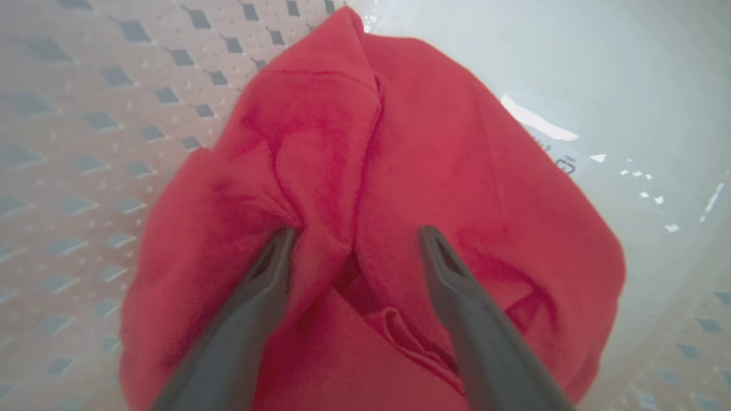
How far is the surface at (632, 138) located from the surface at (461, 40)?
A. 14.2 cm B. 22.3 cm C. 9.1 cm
C
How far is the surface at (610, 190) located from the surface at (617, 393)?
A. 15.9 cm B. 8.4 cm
B
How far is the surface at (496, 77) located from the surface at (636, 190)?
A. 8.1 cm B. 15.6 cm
A
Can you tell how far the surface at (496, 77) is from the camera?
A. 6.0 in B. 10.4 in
A
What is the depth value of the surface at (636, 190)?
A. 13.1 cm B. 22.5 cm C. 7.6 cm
A
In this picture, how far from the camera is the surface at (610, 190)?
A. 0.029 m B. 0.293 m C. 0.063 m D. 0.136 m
D
